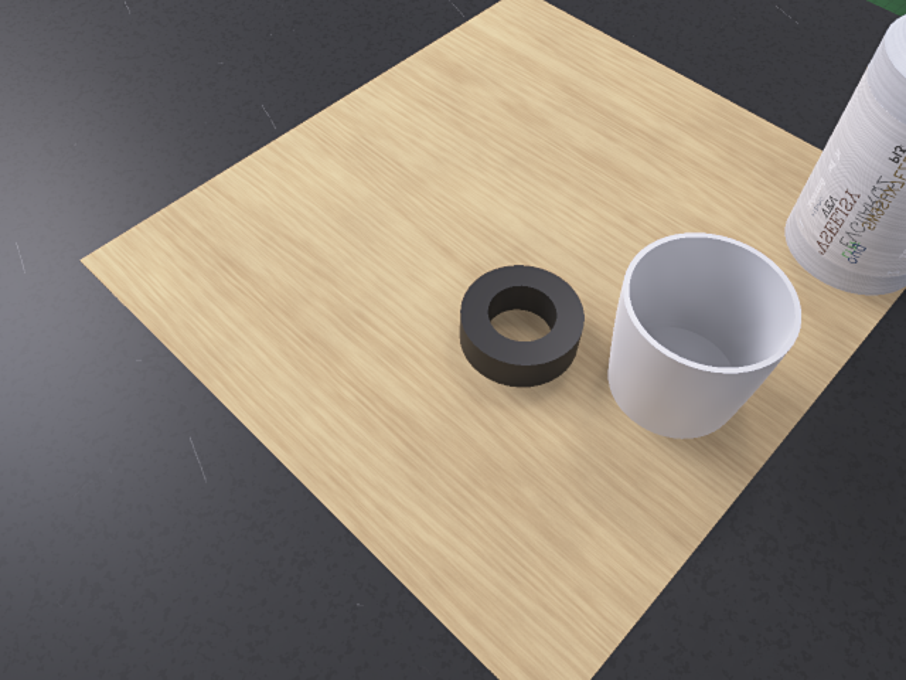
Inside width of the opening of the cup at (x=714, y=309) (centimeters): 7 cm
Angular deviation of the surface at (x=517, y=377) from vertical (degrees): 0°
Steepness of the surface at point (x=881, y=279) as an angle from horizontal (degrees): 89°
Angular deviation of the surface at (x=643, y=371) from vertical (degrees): 4°
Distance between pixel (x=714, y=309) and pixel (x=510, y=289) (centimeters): 9 cm
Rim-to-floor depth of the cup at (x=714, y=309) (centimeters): 6 cm
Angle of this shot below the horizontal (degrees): 56°
